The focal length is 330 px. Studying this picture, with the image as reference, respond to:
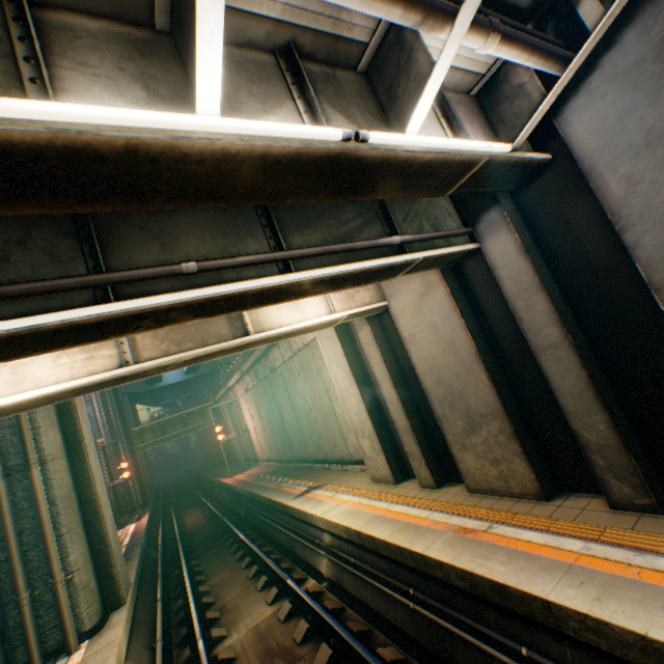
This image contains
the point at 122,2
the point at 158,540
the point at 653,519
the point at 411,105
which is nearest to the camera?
the point at 122,2

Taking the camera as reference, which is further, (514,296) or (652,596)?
(514,296)

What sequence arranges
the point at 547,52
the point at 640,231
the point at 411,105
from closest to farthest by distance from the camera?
the point at 411,105
the point at 547,52
the point at 640,231

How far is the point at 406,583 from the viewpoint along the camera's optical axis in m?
5.72

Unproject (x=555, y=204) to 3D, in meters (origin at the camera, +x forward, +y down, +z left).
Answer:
(4.52, -1.73, -3.04)

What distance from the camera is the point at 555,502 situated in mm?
5129

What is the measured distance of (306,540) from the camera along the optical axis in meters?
9.55

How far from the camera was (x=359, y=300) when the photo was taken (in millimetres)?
7152

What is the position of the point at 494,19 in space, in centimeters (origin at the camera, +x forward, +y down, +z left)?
(307, -289, -150)

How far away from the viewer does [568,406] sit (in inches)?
183

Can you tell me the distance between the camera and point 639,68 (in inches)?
131

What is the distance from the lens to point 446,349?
6.22 m

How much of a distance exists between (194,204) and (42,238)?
150 centimetres

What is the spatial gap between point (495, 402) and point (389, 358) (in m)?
2.77

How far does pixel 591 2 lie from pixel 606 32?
437mm

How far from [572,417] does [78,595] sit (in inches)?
394

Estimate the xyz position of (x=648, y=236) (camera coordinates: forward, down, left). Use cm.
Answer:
(356, -103, -340)

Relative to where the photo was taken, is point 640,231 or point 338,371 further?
point 338,371

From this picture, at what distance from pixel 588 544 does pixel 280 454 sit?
17001 millimetres

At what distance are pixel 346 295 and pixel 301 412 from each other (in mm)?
9311

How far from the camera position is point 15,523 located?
6.71m

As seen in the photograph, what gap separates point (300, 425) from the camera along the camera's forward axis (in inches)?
612

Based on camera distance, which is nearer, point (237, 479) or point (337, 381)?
point (337, 381)
